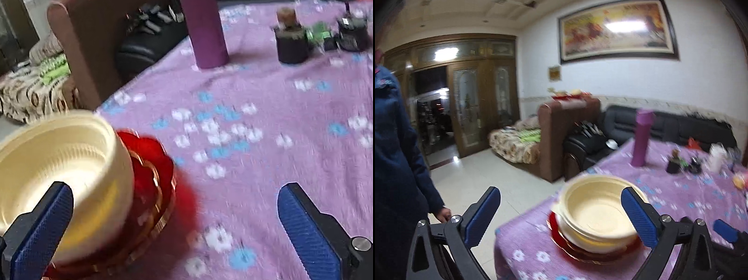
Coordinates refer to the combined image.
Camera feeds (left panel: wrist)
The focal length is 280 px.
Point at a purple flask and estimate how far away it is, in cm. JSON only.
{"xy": [202, 10], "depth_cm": 45.9}
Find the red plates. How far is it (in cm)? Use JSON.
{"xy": [151, 183], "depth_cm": 27.7}
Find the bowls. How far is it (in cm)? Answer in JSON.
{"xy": [56, 160], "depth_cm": 27.4}
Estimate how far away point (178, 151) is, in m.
0.352
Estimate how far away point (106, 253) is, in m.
0.205
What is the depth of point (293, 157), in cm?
28.9
